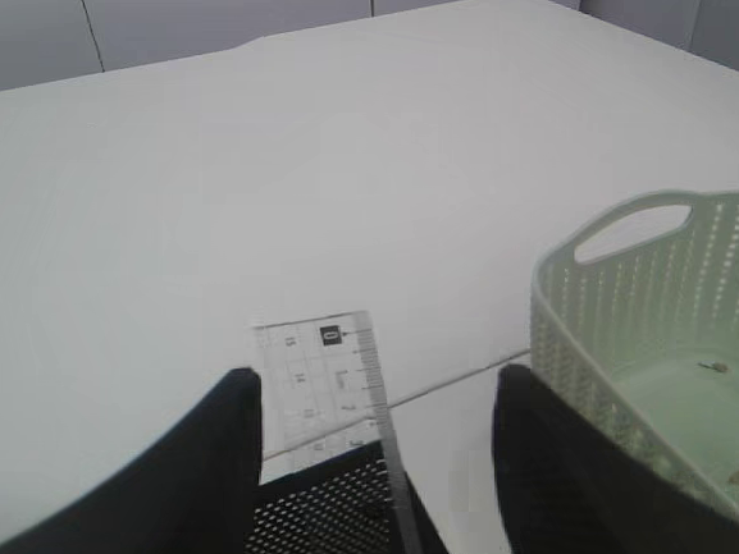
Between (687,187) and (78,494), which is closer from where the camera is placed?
(78,494)

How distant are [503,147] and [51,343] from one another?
0.37 meters

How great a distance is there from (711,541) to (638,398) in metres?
0.27

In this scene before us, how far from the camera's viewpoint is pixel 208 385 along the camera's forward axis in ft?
1.11

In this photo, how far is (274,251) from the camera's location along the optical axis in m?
0.43

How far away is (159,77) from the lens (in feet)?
2.33

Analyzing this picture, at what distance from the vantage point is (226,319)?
38.0 centimetres

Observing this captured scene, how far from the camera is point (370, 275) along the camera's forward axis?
40.7 cm

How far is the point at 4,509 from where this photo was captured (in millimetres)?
287

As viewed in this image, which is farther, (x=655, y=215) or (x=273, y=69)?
(x=273, y=69)

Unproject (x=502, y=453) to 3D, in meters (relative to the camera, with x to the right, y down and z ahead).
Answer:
(0.024, 0.031, 0.114)

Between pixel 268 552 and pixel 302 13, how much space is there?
0.89 meters

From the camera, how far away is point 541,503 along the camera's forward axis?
0.10 metres

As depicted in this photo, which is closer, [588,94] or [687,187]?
[687,187]

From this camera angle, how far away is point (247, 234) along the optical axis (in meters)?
0.45

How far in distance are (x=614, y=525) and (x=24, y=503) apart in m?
0.29

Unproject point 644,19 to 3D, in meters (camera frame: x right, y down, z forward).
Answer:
(0.465, -0.436, 1.057)
